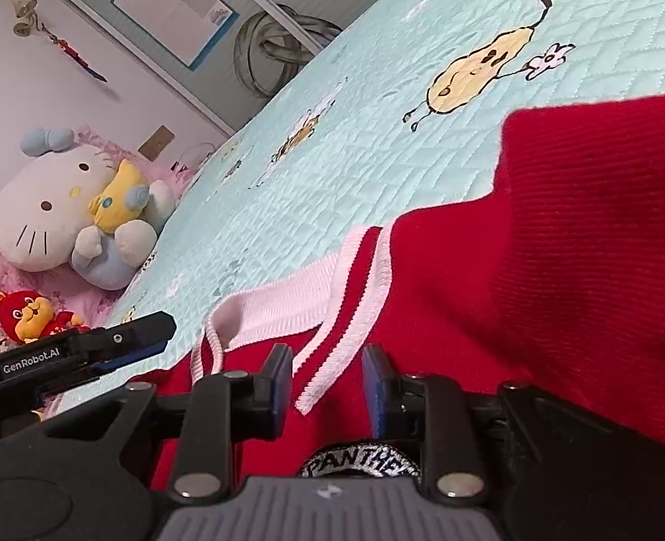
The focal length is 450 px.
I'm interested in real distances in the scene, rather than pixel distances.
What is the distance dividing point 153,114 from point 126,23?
1.880ft

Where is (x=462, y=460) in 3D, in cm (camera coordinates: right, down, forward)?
(2.1, 3.1, 6.5)

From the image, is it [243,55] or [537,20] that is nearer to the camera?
[537,20]

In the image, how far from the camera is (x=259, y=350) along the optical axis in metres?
0.21

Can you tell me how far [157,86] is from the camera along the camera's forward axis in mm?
2157

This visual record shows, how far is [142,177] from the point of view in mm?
1200

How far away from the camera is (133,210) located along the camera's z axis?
1.15 m

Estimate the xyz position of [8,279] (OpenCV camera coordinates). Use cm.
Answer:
(-99.9, 3.9, 111.9)

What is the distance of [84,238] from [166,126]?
1191 mm

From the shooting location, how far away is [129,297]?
95.6 cm

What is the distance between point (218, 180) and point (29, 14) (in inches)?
70.68

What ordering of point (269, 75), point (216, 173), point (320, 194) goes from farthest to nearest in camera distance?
1. point (269, 75)
2. point (216, 173)
3. point (320, 194)

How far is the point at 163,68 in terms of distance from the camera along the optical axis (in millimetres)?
2135

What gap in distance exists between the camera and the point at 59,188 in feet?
3.68

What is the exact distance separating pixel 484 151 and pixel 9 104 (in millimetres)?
2054

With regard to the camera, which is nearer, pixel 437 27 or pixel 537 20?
pixel 537 20

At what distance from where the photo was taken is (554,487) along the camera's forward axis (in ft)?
0.18
